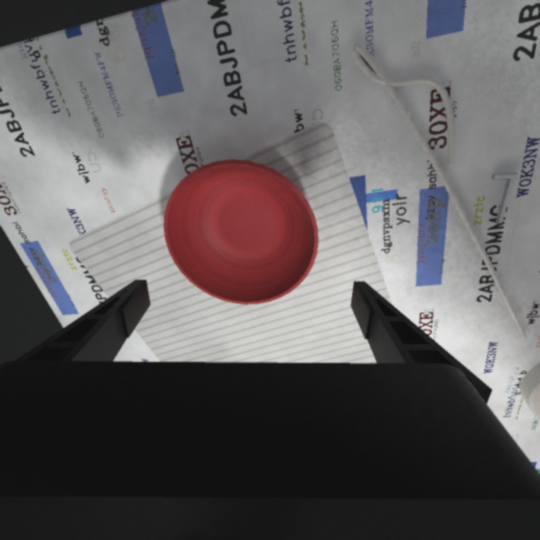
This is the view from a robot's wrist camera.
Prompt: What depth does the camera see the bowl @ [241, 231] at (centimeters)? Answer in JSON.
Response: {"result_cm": 29.7}

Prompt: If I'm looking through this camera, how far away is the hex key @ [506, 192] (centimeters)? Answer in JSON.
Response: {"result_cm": 25.3}

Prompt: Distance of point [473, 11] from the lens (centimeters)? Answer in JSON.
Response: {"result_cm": 20.6}

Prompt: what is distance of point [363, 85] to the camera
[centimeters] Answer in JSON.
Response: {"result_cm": 23.3}

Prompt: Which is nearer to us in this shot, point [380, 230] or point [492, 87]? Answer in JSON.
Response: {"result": "point [492, 87]"}

